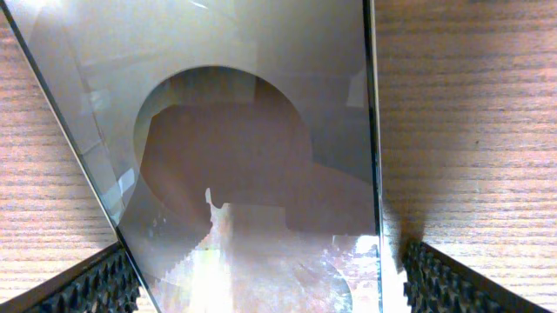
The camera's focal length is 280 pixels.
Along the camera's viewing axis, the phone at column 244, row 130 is 0.075 m out.
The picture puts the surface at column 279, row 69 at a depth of 0.068 m.
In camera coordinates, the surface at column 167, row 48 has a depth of 0.066 m.
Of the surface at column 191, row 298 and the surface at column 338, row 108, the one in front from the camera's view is the surface at column 338, row 108.
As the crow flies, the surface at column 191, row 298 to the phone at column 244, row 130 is 0.067 m.
